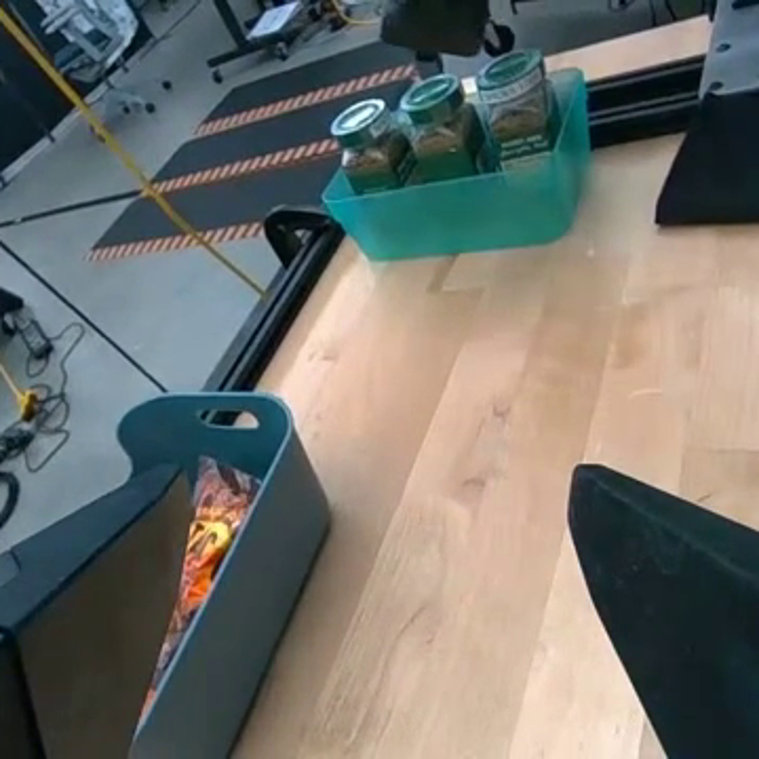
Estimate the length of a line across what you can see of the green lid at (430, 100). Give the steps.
Real size ≈ 4.0 cm
Endpoints: (404, 110), (460, 91)
Apparent size = √((460 - 404)² + (110 - 91)²) = 59 px
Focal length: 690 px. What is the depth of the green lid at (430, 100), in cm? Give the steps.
Distance = focal length × real size / apparent size = 690 × 4.0 / 59 = 46.8 cm
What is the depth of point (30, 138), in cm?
562.7
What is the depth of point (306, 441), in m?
0.461
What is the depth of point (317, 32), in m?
4.280
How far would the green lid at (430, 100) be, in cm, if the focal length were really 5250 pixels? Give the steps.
Distance = focal length × real size / apparent size = 5250 × 4.0 / 59 = 355.9 cm
